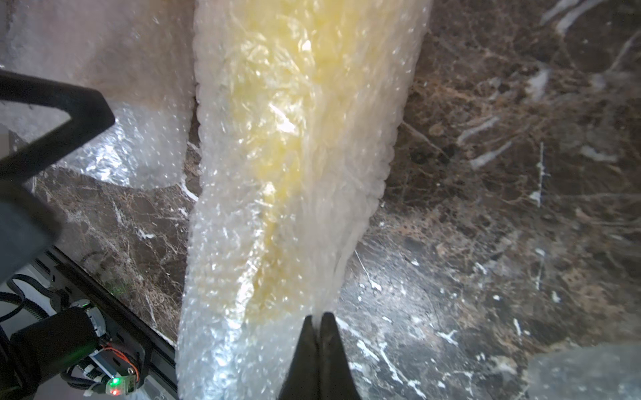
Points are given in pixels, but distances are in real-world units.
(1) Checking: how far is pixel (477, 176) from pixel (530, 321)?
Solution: Roughly 9.2 cm.
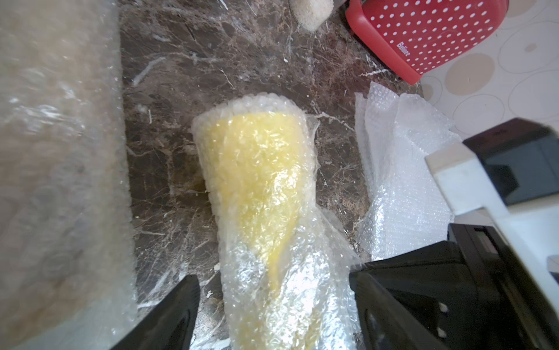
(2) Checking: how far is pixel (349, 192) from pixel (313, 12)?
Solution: Roughly 26.4 cm.
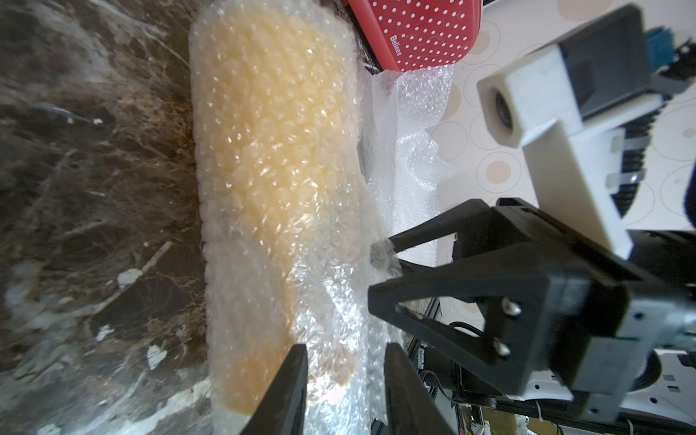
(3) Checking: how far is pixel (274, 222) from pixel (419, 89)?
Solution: Roughly 28.0 cm.
